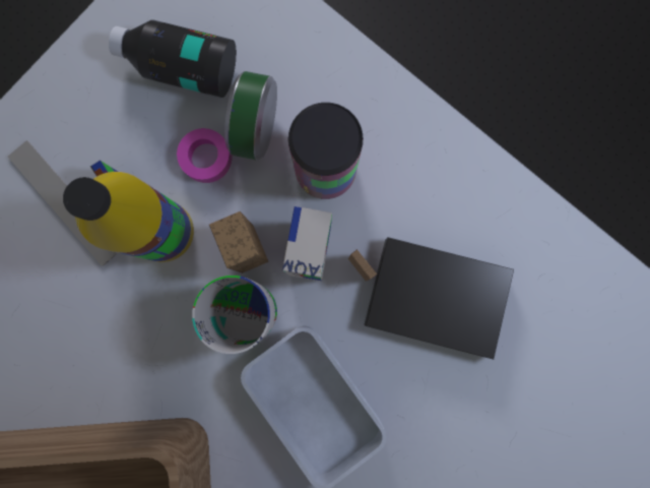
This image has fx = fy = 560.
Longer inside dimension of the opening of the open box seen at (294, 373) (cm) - 13.4 cm
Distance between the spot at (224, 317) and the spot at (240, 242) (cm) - 11.9 cm
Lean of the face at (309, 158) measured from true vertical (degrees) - 89°
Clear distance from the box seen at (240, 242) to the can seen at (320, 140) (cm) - 6.5 cm
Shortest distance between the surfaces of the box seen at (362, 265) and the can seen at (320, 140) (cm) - 6.4 cm
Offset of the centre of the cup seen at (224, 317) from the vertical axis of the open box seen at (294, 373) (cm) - 11.5 cm
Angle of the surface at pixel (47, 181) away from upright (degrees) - 90°
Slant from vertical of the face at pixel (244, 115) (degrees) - 73°
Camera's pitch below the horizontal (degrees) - 84°
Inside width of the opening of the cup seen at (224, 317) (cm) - 6.5 cm
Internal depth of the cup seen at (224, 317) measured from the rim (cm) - 10.1 cm
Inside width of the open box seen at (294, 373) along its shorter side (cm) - 7.9 cm
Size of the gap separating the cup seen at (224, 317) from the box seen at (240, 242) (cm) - 0.7 cm
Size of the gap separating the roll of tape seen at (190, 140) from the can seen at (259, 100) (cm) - 0.4 cm
